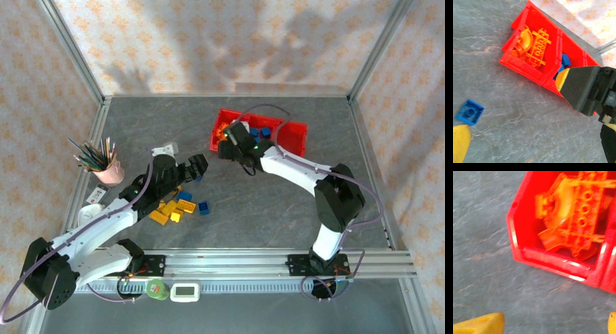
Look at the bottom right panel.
The depth of the containers near <554, 261> is 7.4 inches.
